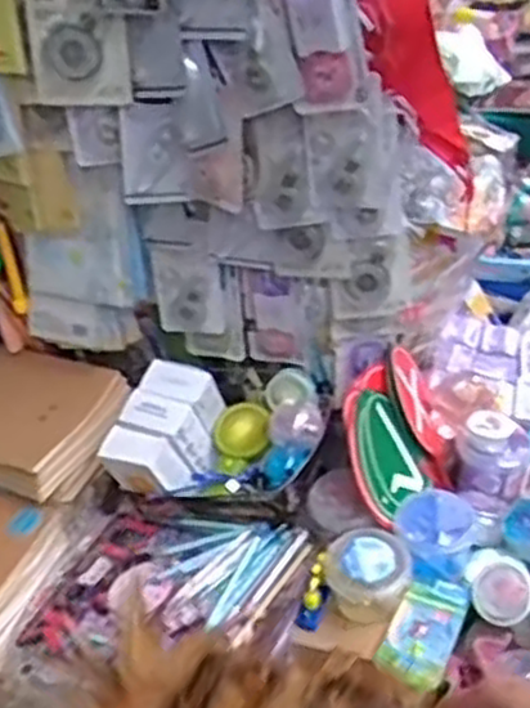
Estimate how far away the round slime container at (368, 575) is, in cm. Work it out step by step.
Endpoints: (368, 528), (368, 623)
Physical span ≈ 11.0 cm
Span in pixels = 623 - 528 = 95 px
Focal length ≈ 900 px
Distance from the camera = focal length · physical span / span in pixels = 900 · 11.0 / 95 = 104.2 cm
